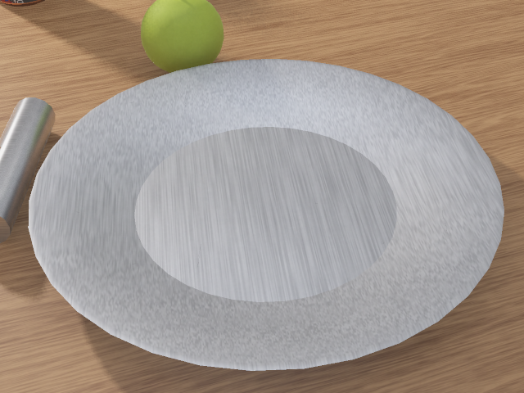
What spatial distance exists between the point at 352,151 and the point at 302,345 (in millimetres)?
170

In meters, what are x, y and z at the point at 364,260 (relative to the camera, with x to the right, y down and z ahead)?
(0.056, 0.035, 0.413)

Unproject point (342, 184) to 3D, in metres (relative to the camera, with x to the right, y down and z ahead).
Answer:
(0.049, -0.007, 0.461)

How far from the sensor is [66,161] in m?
0.457

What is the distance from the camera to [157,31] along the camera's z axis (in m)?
0.530

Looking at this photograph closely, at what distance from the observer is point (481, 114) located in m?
0.522

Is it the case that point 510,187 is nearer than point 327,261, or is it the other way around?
point 327,261

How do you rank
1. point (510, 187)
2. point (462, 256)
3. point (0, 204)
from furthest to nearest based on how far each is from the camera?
point (510, 187)
point (0, 204)
point (462, 256)

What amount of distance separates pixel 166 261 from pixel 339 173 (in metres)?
0.124

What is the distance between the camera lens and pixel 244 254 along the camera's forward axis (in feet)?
1.371

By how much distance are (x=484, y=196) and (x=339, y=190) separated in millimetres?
84

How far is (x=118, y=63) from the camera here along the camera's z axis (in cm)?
58.0

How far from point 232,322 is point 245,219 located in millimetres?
82

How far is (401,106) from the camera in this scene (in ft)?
1.636

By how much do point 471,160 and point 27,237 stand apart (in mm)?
263

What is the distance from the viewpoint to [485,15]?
630 mm

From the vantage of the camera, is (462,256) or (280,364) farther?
(462,256)

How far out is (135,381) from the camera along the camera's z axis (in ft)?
1.183

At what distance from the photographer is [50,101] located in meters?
0.541

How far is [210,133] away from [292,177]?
7.0 cm

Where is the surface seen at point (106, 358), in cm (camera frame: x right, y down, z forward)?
(-7.6, 7.9, 37.1)

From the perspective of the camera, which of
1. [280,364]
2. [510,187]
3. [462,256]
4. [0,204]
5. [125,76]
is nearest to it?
[280,364]

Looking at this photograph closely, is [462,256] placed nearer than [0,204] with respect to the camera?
Yes
